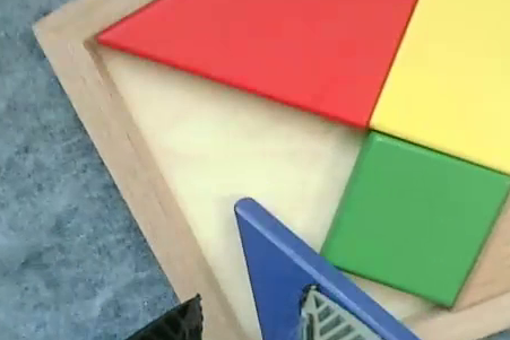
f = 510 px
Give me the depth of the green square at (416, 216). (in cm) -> 12.4 cm
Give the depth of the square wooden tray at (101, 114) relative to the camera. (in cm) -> 12.7 cm
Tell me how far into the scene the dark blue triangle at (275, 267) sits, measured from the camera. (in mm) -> 130 mm
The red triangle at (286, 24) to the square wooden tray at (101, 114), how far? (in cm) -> 4.9 cm
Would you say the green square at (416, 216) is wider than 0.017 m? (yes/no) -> yes
